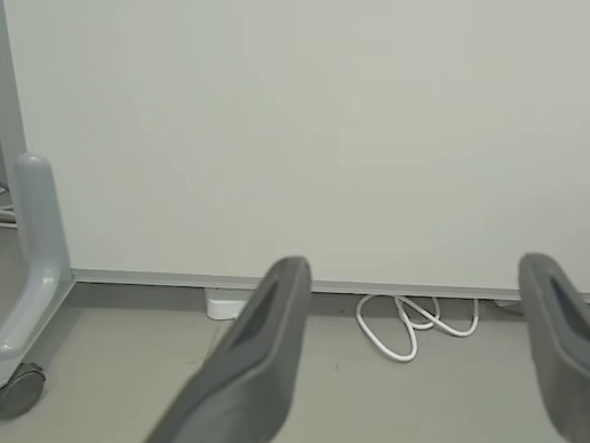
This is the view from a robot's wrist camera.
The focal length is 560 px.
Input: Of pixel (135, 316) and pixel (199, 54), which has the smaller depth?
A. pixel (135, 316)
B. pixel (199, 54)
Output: B.
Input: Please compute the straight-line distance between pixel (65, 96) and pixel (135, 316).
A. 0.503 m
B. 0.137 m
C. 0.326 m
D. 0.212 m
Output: C.
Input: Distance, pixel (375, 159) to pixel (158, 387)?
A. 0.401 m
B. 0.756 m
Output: A.
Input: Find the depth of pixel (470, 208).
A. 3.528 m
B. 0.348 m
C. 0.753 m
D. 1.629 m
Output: C.
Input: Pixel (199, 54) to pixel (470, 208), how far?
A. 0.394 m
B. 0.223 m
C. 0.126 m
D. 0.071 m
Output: A.
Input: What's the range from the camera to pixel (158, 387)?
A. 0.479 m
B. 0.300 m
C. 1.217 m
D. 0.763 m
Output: D.
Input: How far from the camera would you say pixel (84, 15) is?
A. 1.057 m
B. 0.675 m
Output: B.
